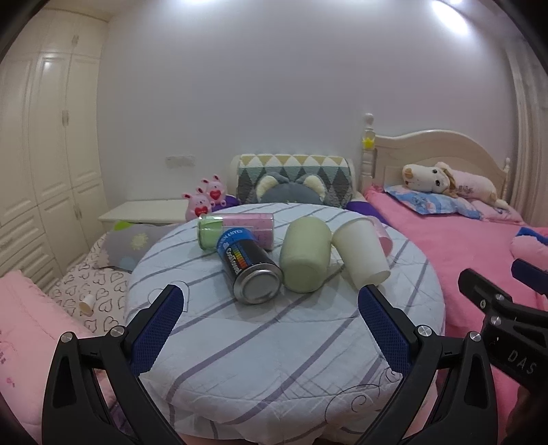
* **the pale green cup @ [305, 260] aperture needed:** 0.068 m
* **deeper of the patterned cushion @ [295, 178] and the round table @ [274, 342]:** The patterned cushion
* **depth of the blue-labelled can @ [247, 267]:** 0.235 m
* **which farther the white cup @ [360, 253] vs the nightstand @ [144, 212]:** The nightstand
